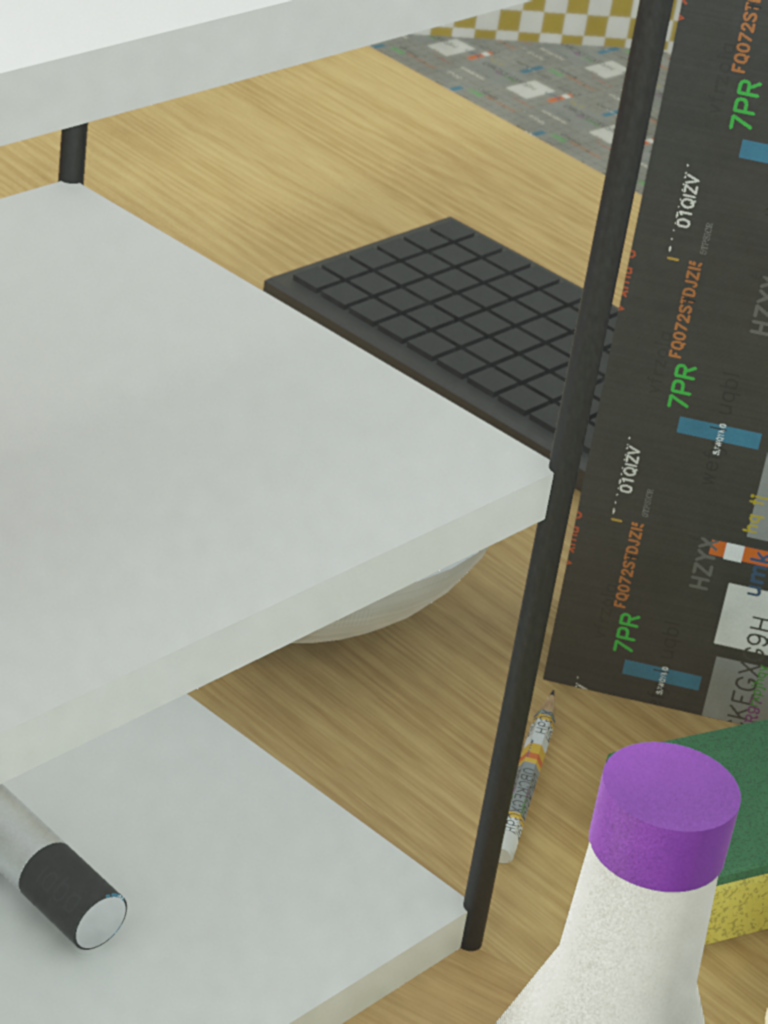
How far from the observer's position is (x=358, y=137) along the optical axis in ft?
4.457

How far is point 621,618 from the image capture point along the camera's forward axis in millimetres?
933

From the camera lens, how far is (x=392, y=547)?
0.677 meters

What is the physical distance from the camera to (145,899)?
2.616ft

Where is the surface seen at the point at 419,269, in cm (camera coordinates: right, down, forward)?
(1.7, -11.7, 119.7)

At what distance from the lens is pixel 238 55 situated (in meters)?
0.538

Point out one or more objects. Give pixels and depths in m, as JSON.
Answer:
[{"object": "pencil", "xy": [528, 775], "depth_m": 0.892}]

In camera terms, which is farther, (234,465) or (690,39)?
(690,39)

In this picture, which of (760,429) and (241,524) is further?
(760,429)

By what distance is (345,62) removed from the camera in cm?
144.5

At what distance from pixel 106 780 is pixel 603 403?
22.1 centimetres

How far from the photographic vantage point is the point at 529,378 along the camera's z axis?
44.14 inches

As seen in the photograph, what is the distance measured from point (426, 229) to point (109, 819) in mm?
487

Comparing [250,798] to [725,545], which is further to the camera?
[725,545]

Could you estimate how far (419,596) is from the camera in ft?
2.997

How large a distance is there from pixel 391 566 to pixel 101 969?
0.178 m

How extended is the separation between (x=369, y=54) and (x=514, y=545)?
517 millimetres

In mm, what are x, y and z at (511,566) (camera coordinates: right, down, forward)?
(52, 22, 1019)
